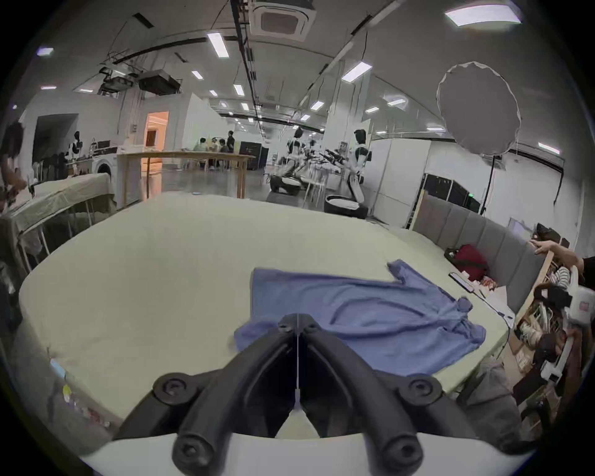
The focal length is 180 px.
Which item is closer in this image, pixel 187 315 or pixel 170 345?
pixel 170 345

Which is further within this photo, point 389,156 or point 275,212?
point 389,156

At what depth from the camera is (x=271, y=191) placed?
3.957 meters

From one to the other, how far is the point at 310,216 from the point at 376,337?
0.816m

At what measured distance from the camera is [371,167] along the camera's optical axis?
12.045 ft

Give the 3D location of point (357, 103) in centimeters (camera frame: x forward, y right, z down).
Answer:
(476.5, 207.3, -470.8)

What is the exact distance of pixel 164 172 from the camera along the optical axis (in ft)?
15.479

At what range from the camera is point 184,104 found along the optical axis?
4309mm

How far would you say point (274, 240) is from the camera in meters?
0.634

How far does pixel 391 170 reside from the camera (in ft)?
9.933

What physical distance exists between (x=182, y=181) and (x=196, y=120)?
3699 millimetres

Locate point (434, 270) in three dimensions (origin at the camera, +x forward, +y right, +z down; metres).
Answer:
(0.677, 0.658, 0.155)

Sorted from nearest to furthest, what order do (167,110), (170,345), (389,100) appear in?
(170,345), (167,110), (389,100)

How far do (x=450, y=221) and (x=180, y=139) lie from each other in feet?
24.620

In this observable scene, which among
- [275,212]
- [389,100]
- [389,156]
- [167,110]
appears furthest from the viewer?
[389,100]

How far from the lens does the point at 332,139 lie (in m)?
5.344

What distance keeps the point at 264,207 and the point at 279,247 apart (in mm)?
503

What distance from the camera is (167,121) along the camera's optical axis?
445.1cm

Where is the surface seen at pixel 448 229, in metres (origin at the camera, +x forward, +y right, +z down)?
(0.957, 1.078, -0.063)

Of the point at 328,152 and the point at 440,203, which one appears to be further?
the point at 328,152

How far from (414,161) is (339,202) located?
5.276ft

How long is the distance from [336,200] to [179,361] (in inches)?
109.49

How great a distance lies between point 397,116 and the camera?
6.669m
